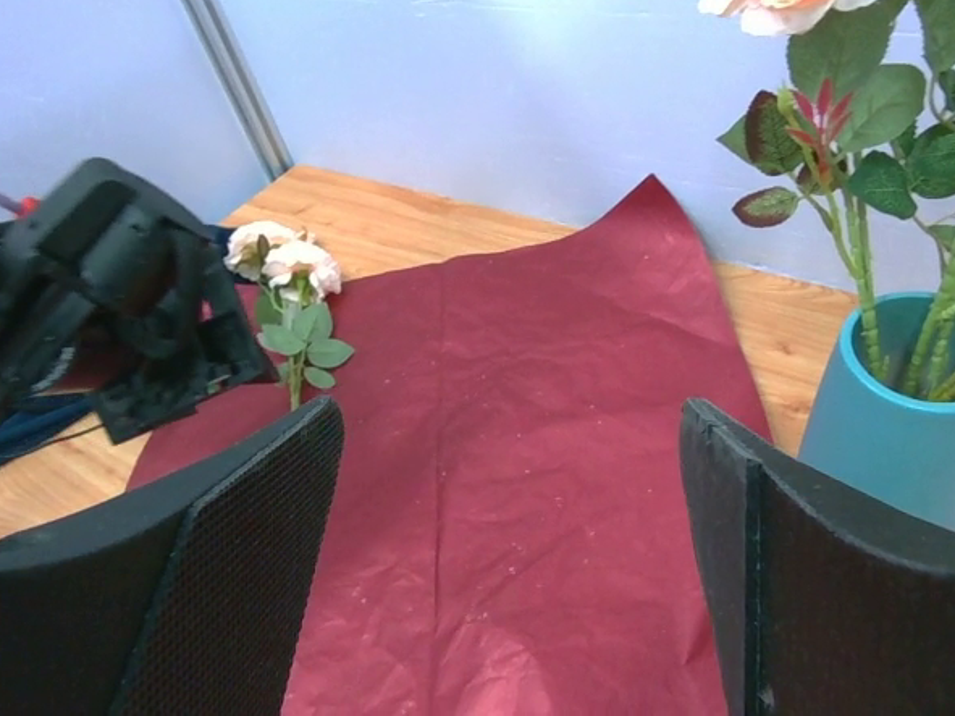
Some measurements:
<question>Sideways, where's the vase compared to the fingertips? Use centimeters. Round it. Number only. Positive means right.</question>
<answer>16</answer>
<question>fingers to the paper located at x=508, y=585 how far
Use centimeters. Round it. Number only.</question>
<answer>36</answer>
<question>Tell me how much farther the gripper must advance to line up with the vase. Use centimeters. Round it. Number only.</question>
<answer>7</answer>
